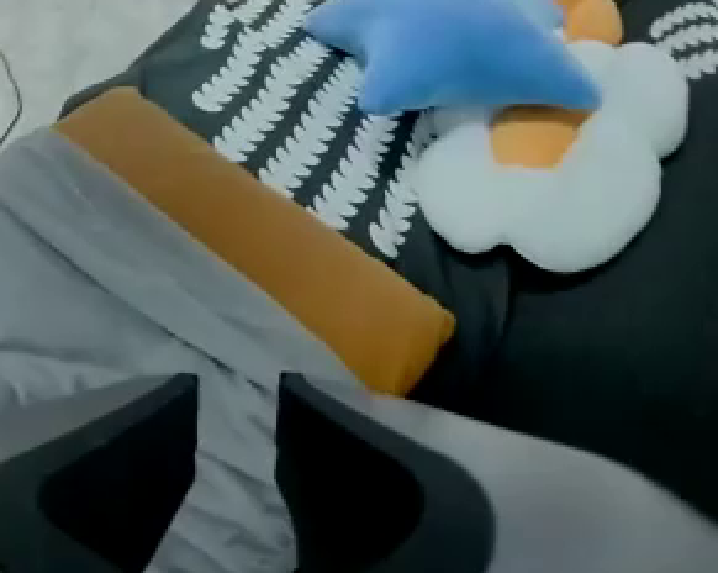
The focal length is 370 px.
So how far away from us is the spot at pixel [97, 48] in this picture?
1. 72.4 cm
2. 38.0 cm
1

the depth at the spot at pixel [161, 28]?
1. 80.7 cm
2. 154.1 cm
1

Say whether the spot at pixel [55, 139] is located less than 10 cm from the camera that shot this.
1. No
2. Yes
1

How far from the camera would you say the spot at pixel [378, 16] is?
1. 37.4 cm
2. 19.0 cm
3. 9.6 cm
1

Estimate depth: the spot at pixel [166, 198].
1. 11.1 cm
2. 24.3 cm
2

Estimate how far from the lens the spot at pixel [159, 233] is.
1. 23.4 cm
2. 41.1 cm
1

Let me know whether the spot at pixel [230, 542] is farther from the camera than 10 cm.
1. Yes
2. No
1

